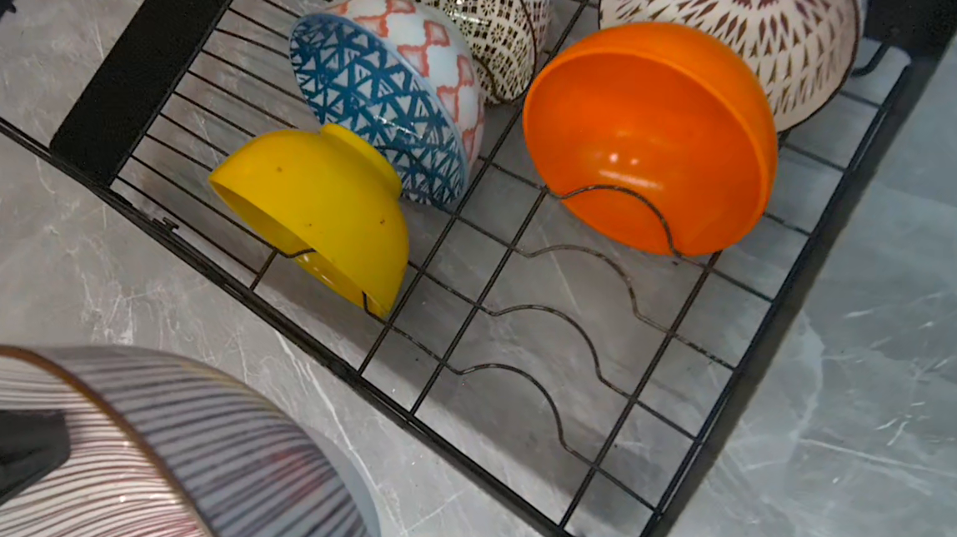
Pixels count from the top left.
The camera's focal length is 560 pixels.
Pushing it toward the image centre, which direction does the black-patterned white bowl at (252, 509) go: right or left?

Right.

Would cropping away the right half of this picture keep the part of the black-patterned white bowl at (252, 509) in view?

Yes.

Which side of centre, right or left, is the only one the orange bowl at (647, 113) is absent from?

Left.

